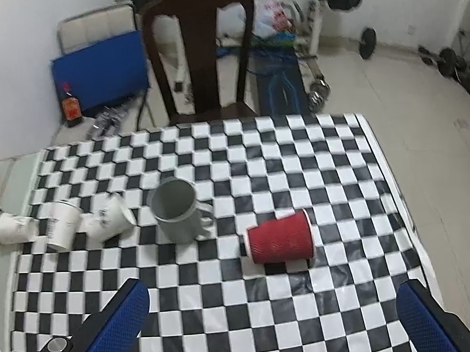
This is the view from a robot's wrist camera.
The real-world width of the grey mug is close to 8.0 centimetres.
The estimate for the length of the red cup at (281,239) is 10.9 centimetres.
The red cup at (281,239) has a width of 7.1 centimetres.
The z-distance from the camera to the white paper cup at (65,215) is 47.8 centimetres.
